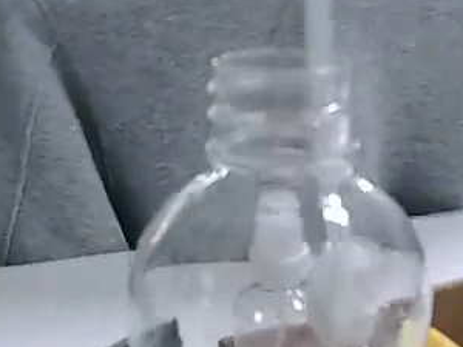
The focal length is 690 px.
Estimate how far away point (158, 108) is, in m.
0.477
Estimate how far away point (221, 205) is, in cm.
8.9
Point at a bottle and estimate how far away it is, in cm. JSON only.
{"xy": [280, 292], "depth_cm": 8.7}
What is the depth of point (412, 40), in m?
0.471
